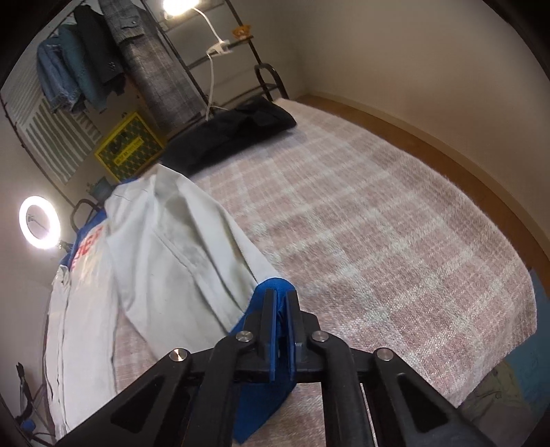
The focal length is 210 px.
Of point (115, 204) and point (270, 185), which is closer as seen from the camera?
point (270, 185)

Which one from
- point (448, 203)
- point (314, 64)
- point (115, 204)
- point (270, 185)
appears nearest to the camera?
point (448, 203)

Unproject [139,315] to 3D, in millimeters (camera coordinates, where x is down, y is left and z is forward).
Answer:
(91, 160, 199)

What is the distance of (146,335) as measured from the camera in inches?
7.30

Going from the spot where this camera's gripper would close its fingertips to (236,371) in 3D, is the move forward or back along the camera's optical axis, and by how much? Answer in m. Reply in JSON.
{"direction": "back", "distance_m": 0.065}

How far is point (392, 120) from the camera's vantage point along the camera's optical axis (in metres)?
0.82

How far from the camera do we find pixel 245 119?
1.115 ft

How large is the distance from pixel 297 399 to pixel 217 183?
0.965ft

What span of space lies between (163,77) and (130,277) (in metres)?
0.90

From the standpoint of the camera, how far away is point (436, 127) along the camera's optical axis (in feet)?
1.93

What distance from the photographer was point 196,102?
2.671ft

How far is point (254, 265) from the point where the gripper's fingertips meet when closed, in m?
0.06

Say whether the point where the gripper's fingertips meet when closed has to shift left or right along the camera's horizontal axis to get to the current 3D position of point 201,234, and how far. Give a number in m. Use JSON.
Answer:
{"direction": "left", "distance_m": 0.082}

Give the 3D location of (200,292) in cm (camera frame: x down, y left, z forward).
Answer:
(5.5, 7.6, 19.9)

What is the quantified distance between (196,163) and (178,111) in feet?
2.12

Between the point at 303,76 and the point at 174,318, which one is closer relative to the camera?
the point at 174,318

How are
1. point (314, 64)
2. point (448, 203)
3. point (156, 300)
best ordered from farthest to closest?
point (314, 64)
point (156, 300)
point (448, 203)

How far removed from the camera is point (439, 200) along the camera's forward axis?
165mm

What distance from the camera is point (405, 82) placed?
0.58 metres

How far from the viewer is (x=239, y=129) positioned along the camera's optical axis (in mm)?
346

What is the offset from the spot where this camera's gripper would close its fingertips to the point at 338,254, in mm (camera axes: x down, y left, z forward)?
(-22, -52, 47)

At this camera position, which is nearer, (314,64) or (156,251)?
(156,251)

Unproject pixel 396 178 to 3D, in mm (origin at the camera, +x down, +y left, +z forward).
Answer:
(-64, -132, 200)

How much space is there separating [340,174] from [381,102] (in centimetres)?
94.1

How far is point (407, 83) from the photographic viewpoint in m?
0.58

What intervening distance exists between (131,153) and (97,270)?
2.758ft

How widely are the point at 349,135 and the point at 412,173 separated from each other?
4.63 inches
